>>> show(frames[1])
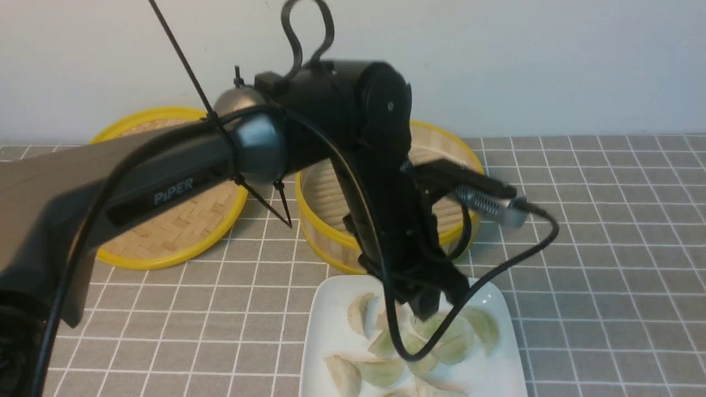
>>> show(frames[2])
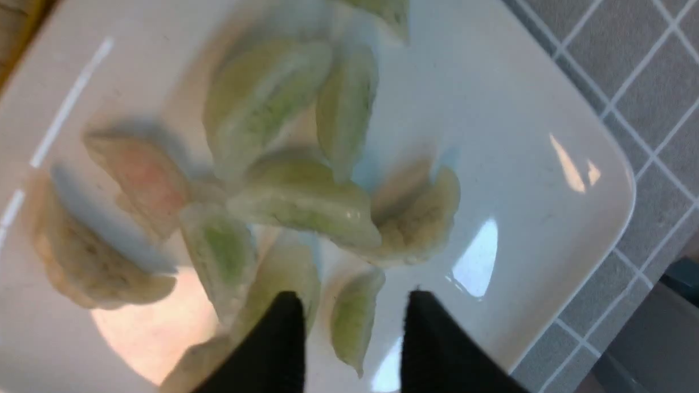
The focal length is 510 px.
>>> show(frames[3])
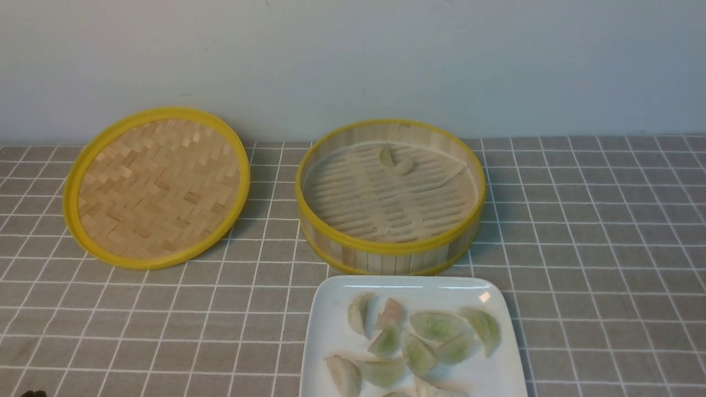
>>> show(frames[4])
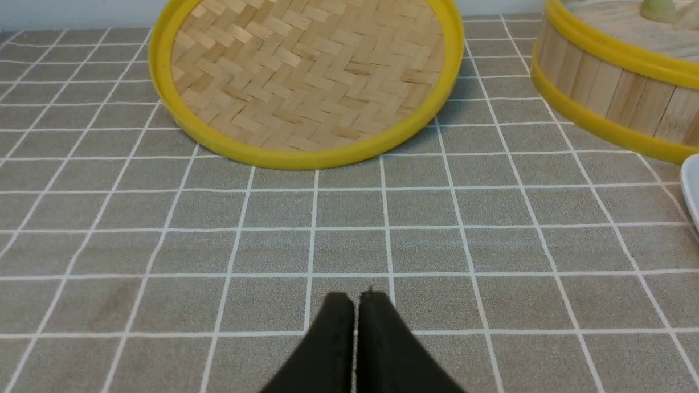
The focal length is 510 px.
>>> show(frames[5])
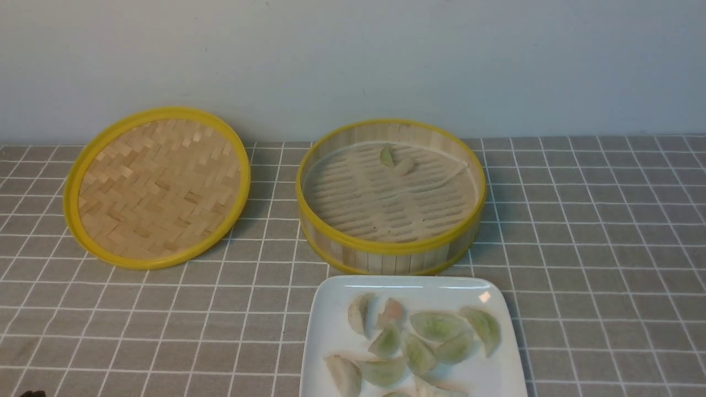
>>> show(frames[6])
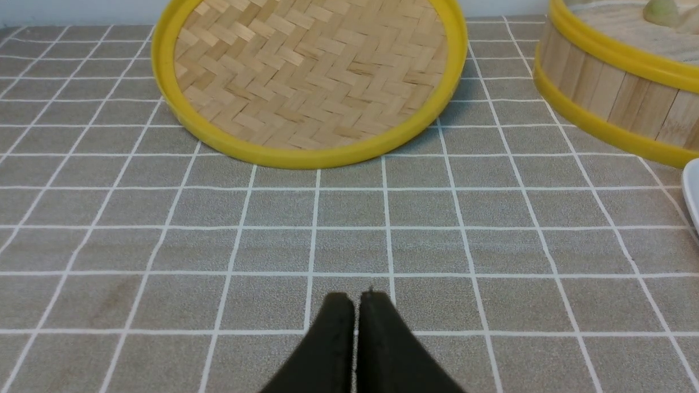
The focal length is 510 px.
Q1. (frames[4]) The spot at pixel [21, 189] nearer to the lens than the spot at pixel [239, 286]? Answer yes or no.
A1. No.

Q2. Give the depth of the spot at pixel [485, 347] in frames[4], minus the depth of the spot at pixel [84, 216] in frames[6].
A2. -2.7 in.

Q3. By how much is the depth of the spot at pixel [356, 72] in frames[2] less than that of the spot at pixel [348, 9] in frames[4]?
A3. 10.9 in.

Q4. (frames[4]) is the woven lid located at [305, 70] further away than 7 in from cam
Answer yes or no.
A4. Yes.

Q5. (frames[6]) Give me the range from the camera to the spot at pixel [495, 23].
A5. 22.2 in.

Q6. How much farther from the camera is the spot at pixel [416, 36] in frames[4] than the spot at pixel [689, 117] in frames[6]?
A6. 3.6 in.

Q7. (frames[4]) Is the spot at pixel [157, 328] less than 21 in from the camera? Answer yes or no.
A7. Yes.

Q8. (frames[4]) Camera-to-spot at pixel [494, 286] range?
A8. 11.4 in.

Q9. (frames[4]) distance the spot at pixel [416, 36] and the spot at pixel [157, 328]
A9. 12.4 in.

